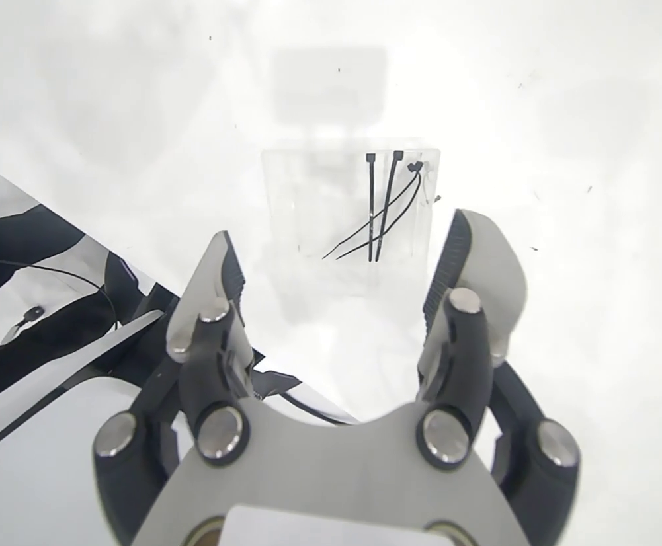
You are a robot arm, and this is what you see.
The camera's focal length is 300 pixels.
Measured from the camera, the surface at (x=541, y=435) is 7.1 cm away.
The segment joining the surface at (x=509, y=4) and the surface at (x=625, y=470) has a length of 39.4 cm.
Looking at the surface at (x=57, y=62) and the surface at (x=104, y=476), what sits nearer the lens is the surface at (x=104, y=476).
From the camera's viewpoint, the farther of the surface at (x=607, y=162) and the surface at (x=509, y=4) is the surface at (x=607, y=162).
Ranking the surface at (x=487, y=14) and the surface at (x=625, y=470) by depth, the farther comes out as the surface at (x=625, y=470).
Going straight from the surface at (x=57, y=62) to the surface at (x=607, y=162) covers 34.4 cm.
